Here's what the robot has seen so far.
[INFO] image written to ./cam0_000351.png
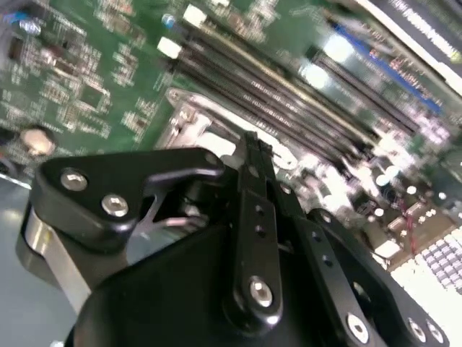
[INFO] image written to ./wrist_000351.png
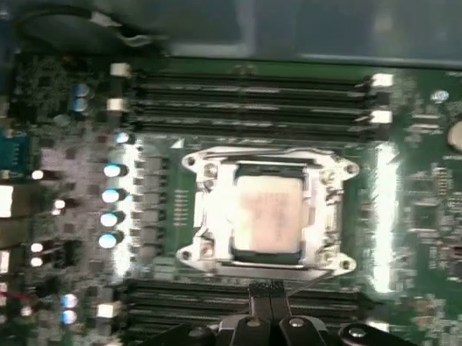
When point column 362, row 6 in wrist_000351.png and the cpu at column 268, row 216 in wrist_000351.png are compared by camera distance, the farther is the cpu at column 268, row 216 in wrist_000351.png.
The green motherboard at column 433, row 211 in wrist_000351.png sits 0.20 metres from the camera.
